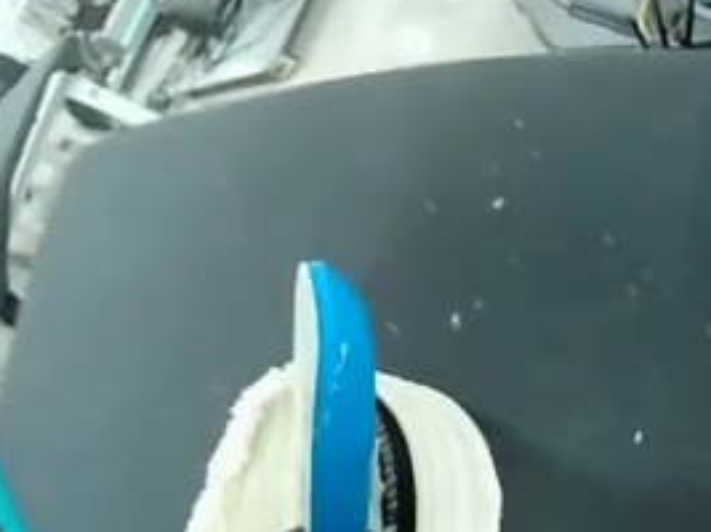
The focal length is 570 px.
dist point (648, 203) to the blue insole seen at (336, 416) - 4.7 inches
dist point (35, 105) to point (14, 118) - 7.7 inches
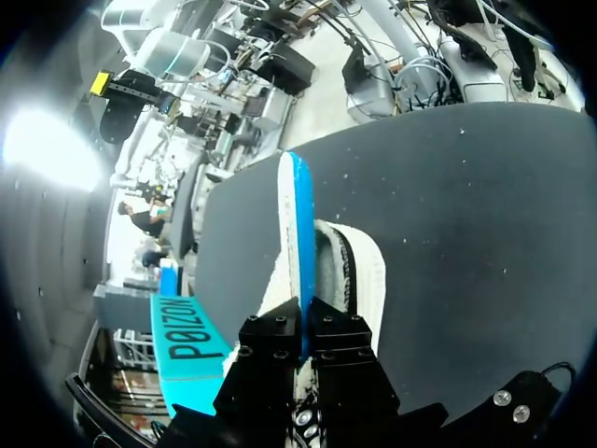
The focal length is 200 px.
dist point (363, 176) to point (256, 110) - 70.7 inches
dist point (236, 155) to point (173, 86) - 56.7 inches
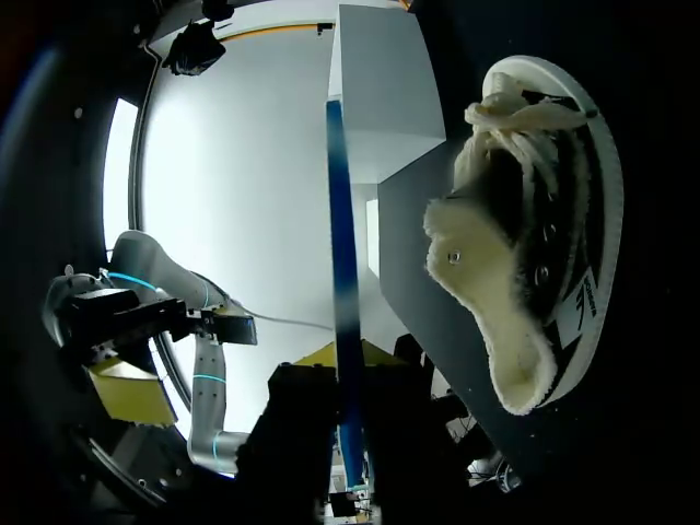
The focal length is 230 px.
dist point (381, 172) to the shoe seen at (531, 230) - 17.6 inches
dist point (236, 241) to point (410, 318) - 52.3 inches
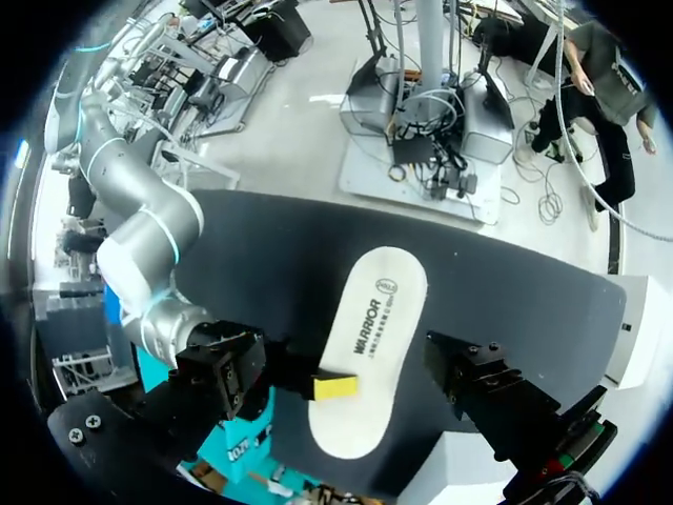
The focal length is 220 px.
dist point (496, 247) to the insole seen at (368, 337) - 10.4 inches
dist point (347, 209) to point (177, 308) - 11.7 inches
